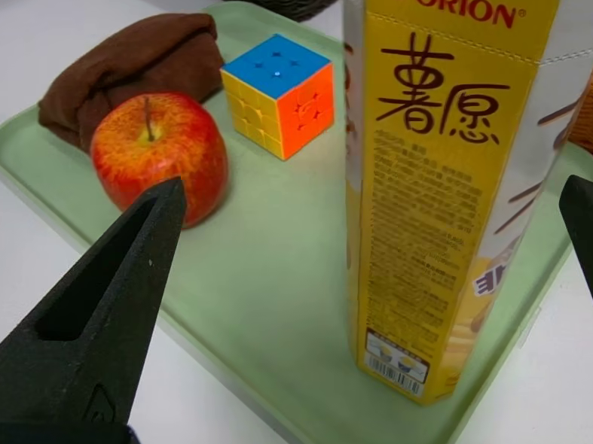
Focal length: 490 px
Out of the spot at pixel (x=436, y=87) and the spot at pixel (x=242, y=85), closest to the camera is the spot at pixel (x=436, y=87).
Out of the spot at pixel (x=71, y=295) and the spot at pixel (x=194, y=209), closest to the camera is the spot at pixel (x=71, y=295).
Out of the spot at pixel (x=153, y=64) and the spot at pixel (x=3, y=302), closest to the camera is the spot at pixel (x=3, y=302).
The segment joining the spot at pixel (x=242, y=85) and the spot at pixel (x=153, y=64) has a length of 2.9 inches.
